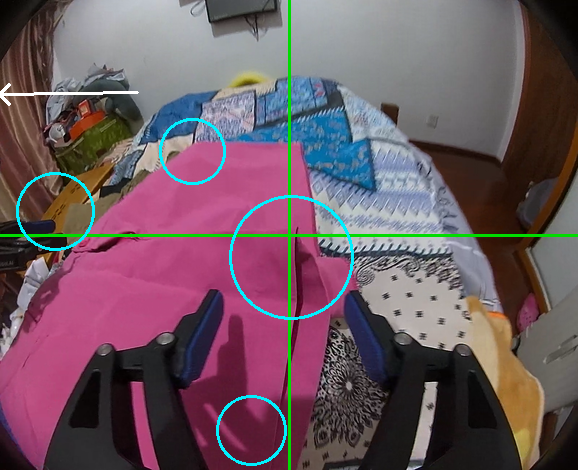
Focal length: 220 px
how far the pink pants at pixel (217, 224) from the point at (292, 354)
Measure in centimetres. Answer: 14.4 centimeters.
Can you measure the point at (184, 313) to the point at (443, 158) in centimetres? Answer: 190.1 centimeters.
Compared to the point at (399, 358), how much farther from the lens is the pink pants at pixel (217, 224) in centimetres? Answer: 15.3 centimeters.
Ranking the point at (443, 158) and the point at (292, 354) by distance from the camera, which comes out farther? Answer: The point at (443, 158).
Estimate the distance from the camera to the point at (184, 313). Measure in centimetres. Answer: 13.4 centimeters.
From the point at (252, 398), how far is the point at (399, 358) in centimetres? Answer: 8.7 centimeters.
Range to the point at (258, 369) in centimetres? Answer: 11.4 centimeters.
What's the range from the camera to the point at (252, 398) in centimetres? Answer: 10.4 centimeters.
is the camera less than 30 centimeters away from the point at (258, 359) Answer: Yes.
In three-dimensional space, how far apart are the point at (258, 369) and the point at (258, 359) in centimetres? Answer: 0.6 centimeters.
